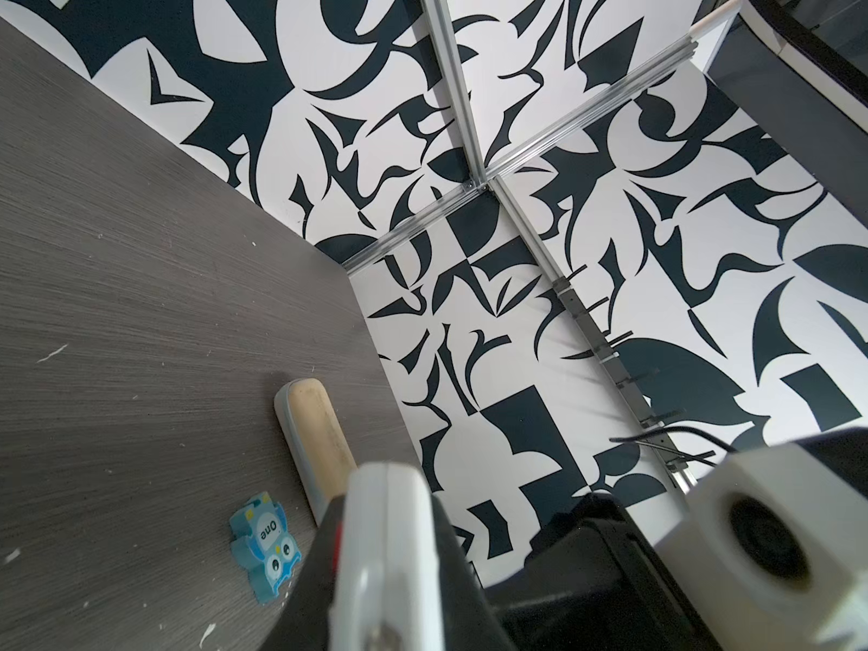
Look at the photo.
(1) how long the blue owl block is?
a. 2.7cm
b. 11.0cm
c. 6.9cm
d. 4.3cm
Solution: c
(2) Depth to the blue owl block, please.
a. 30.9cm
b. 16.3cm
c. 8.5cm
Solution: a
